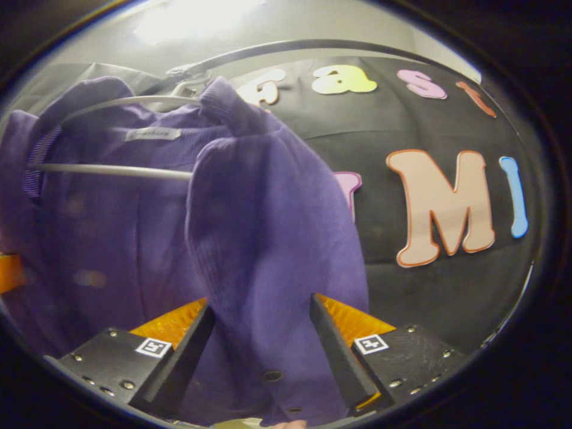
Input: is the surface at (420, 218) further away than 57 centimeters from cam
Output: No.
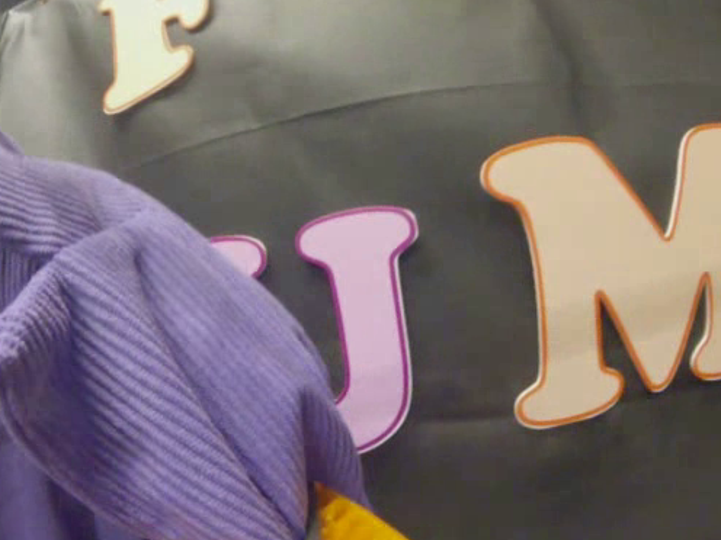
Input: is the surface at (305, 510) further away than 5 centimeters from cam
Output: Yes.
